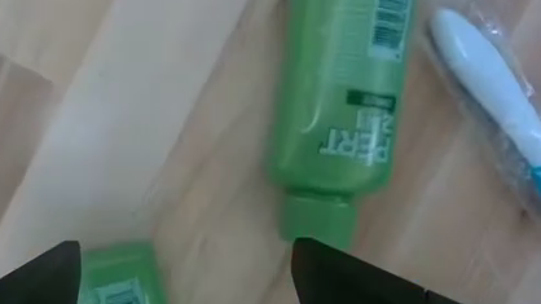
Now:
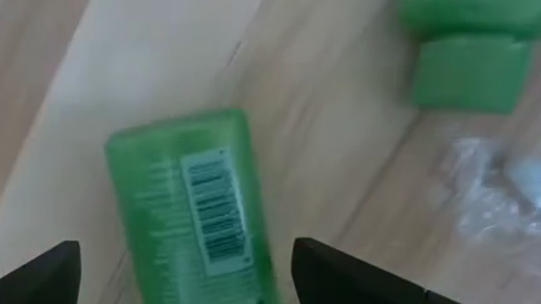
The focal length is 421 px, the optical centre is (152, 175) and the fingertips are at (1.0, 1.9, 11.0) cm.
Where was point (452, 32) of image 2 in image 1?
[303, 191]
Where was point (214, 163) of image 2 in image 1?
[126, 292]
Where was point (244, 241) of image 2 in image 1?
out of view
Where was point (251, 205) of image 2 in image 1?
out of view
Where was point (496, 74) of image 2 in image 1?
[333, 224]
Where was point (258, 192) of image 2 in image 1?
out of view
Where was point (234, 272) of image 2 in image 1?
out of view
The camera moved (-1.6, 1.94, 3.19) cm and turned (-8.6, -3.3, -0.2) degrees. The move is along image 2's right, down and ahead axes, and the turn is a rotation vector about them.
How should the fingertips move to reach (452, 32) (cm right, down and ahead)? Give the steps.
Match in image 1: (303, 191)
Lens distortion: small
Without the rotation = (303, 191) rotated by (8.6, 3.3, 0.2) degrees = (332, 128)
Parallax in x = 332 - 452 = -120 px
Pixels from centre = 332 - 152 = 180 px
Depth = (focal length * move right - pixels from centre * move ahead) / parallax = (421 * (-1.6) - 180 * 3.19) / (-120) = (-673.6 - 574.2) / (-120) = -1247.8 / (-120) = 10.4 cm
Right of the camera = (x - centre x) * depth / focal length = (452 - 152) * 10.4 / 421 = 7.4 cm
Down from the camera = (y - centre y) * depth / focal length = (32 - 175) * 10.4 / 421 = -3.5 cm
From the fingertips = (right, down, depth) - fingertips = (7.4, -3.5, 10.4) - (1.0, 1.9, 11.0) = (6.4, -5.4, -0.6) cm
Would the fingertips close on that exact spot? no
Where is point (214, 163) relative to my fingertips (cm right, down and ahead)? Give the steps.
Match in image 1: (126, 292)
Lens distortion: small
Without the rotation = (126, 292) rotated by (8.6, 3.3, 0.2) degrees = (150, 226)
Parallax in x = 150 - 214 = -64 px
Pixels from centre = 150 - 152 = -2 px
Depth = (focal length * move right - pixels from centre * move ahead) / parallax = (421 * (-1.6) - (-2) * 3.19) / (-64) = (-673.6 - (-6.38)) / (-64) = -667.22 / (-64) = 10.4 cm
Right of the camera = (x - centre x) * depth / focal length = (214 - 152) * 10.4 / 421 = 1.5 cm
Down from the camera = (y - centre y) * depth / focal length = (163 - 175) * 10.4 / 421 = -0.3 cm
From the fingertips = (right, down, depth) - fingertips = (1.5, -0.3, 10.4) - (1.0, 1.9, 11.0) = (0.5, -2.2, -0.6) cm
Would the fingertips close on that exact spot? no
